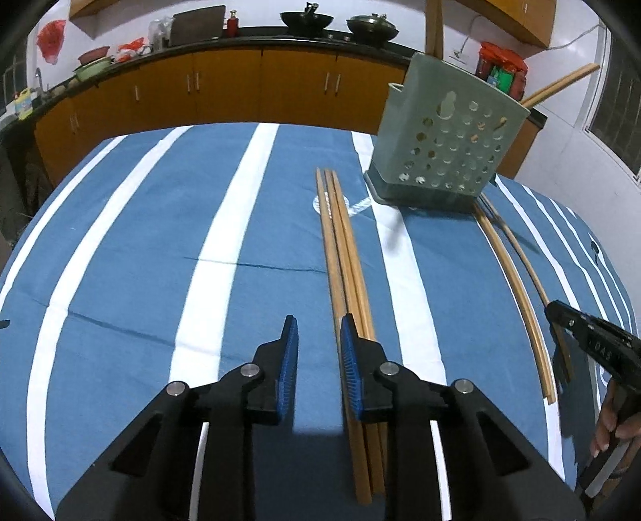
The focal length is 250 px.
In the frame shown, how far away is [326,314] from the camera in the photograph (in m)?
0.14

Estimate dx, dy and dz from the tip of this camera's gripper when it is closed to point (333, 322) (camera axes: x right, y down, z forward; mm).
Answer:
(9, 2, 10)

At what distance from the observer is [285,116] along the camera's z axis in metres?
1.18

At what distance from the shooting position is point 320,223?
192mm

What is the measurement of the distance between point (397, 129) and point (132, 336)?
9.37 inches

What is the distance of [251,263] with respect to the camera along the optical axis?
0.16m

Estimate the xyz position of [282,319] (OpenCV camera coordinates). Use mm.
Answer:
(-21, 34, 137)

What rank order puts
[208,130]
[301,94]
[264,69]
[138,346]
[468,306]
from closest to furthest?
1. [138,346]
2. [468,306]
3. [208,130]
4. [264,69]
5. [301,94]

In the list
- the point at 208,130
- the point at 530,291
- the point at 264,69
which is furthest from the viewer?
the point at 264,69

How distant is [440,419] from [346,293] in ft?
0.32

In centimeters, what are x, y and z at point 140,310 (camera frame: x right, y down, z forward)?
(-11.1, 3.1, 12.3)

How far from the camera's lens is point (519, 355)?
136 mm

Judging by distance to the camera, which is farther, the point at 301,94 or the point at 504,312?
the point at 301,94

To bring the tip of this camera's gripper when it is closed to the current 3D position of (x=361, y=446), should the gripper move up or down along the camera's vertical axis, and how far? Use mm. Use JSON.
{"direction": "down", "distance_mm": 56}

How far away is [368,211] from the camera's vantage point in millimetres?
210

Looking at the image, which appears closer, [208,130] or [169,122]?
[208,130]

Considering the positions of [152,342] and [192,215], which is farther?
[192,215]

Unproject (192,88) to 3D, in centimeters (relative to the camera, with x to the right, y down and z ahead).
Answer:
(-69.0, -93.0, 96.5)

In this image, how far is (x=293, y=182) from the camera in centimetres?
22.2

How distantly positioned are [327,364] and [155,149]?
12.27 inches

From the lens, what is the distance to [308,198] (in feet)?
0.69

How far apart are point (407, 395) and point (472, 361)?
10.5 centimetres

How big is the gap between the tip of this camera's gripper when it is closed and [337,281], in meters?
0.04

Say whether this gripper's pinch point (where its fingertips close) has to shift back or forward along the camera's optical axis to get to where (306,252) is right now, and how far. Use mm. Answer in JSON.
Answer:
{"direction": "forward", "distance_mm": 40}

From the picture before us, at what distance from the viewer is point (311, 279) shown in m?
0.16

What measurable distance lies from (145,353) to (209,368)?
0.04 metres

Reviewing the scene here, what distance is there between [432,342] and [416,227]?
0.351 feet
